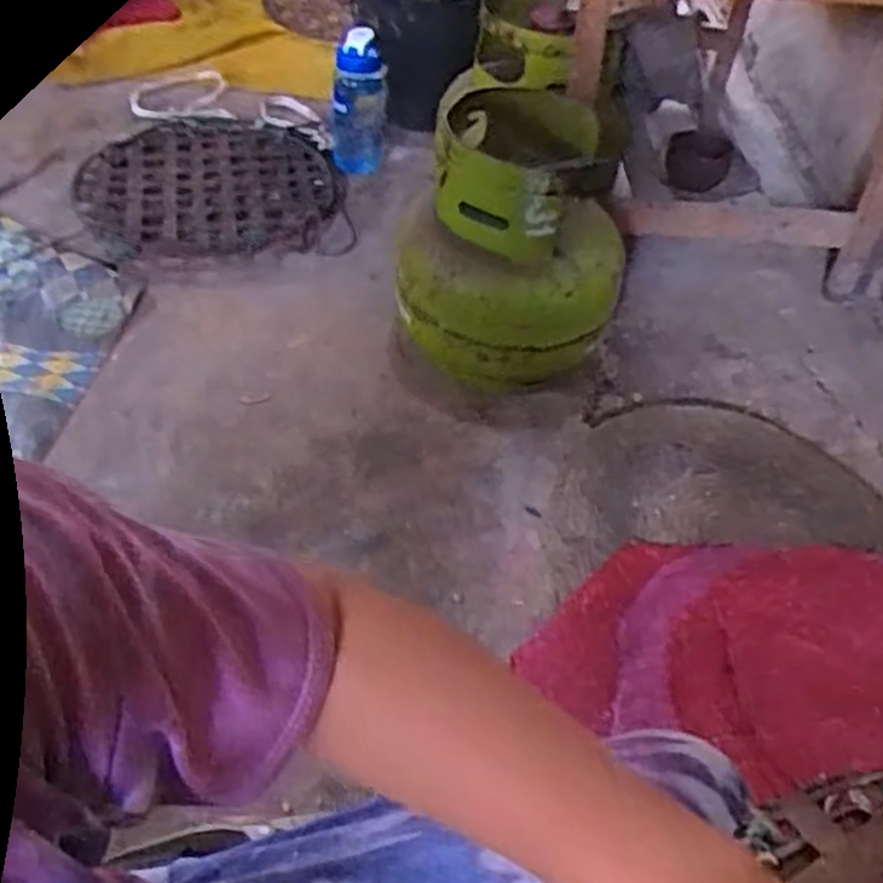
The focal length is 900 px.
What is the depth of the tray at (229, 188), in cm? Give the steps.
Endpoints: (71, 194), (344, 180)
Actual span ~ 35.6 cm
Apparent span = sqrt((344 - 71)**2 + (194 - 180)**2) = 273 px
Distance = focal length * actual span / apparent span = 900 * 35.6 / 273 = 117.4 cm
